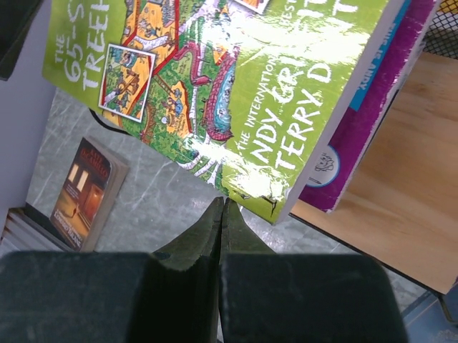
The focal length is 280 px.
Tap the brown book @ [97, 171] on its side farthest from the purple book @ [330, 179]. Does it scoot left or right as the camera sees it?
=> right
If I poke the left side of the brown book @ [97, 171], as seen in the image, does it move closer to the purple book @ [330, 179]?
=> yes
For which would a laser rangefinder at the camera measure a shorter light flight time: the green book @ [237, 88] or the brown book @ [97, 171]?
=> the green book
